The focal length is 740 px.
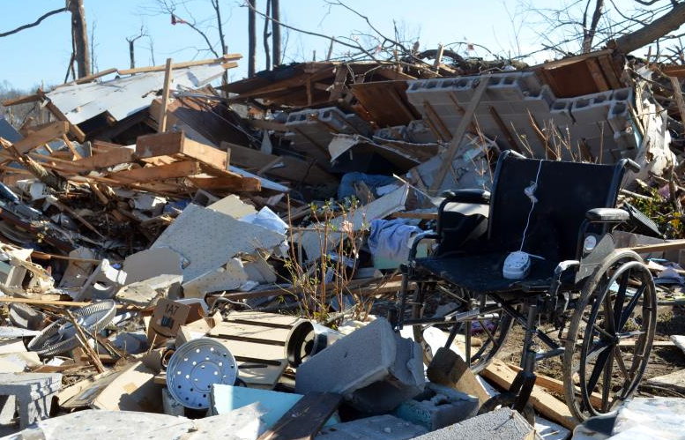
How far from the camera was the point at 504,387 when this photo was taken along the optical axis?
13.7 ft

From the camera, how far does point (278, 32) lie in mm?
24172

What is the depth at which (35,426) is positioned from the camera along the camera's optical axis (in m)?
2.90

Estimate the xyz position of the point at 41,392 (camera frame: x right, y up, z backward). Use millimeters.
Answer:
(-1381, -794, -3404)

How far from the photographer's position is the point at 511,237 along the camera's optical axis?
13.5ft

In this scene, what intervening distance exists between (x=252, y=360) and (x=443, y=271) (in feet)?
3.78

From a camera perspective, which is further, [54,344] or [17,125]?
[17,125]

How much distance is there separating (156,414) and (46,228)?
6.25m

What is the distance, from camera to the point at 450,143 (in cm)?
904

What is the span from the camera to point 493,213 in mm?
4145

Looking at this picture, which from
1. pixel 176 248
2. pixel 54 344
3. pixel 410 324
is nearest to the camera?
pixel 410 324

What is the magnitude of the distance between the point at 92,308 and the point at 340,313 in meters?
2.01

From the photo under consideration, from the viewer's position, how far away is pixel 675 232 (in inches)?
267

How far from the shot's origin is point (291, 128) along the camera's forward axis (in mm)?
11008

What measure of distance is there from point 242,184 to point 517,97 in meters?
3.33

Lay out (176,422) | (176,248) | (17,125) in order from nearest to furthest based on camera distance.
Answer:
(176,422), (176,248), (17,125)

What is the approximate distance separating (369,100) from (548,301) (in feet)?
23.3

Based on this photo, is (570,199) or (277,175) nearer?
(570,199)

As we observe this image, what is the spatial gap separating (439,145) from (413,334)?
17.0 ft

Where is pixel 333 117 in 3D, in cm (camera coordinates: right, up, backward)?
(-12, 145, -1048)

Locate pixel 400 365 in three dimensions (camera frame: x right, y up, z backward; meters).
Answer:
(0.26, -0.66, -3.37)

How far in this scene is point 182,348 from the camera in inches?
141

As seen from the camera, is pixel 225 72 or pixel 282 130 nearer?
pixel 282 130
